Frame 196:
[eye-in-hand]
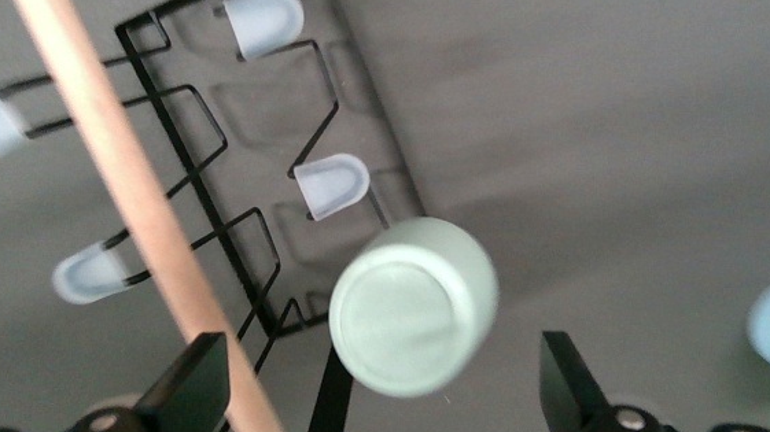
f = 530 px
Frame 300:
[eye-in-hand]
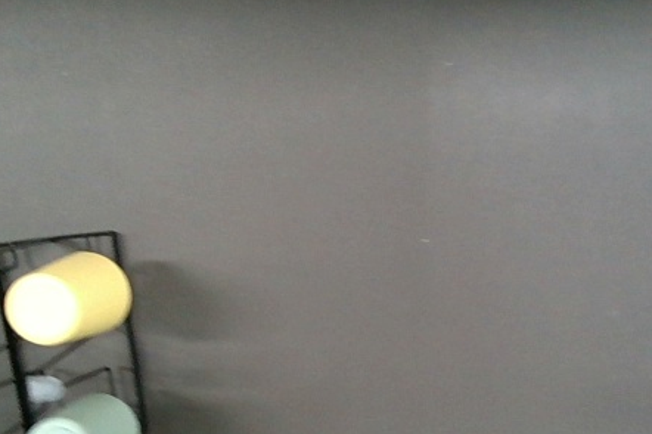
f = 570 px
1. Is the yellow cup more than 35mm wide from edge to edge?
yes
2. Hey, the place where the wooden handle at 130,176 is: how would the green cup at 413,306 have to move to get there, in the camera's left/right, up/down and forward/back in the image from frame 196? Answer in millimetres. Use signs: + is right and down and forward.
(-89, -49, -30)
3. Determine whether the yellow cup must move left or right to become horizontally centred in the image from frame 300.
right
